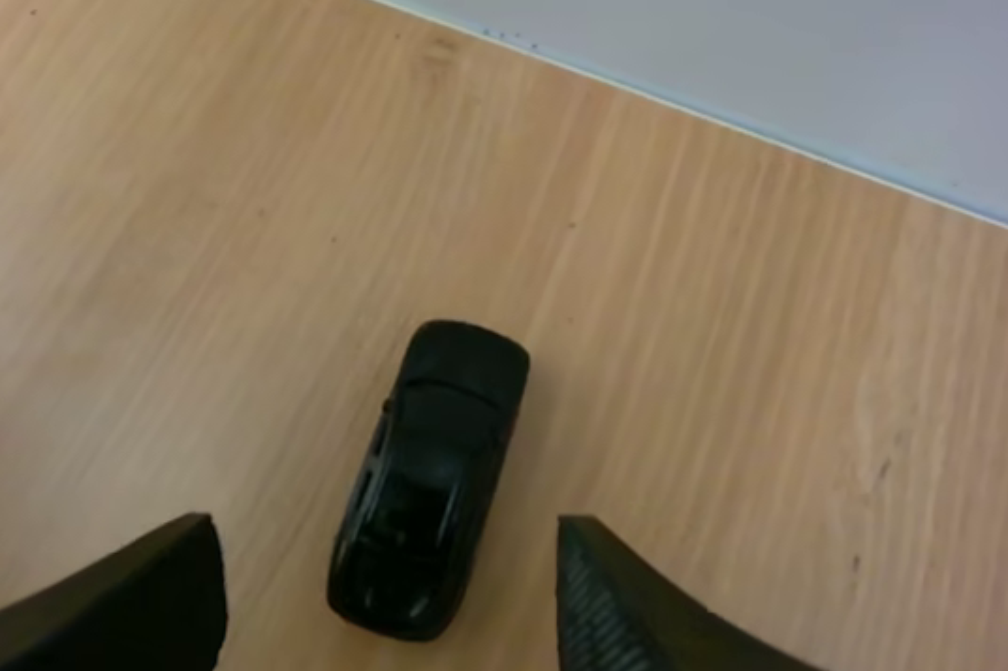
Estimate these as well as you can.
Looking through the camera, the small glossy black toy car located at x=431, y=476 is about 14.5 centimeters away.
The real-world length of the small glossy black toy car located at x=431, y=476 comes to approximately 6.6 centimeters.
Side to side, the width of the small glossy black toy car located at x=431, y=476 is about 2.7 centimeters.
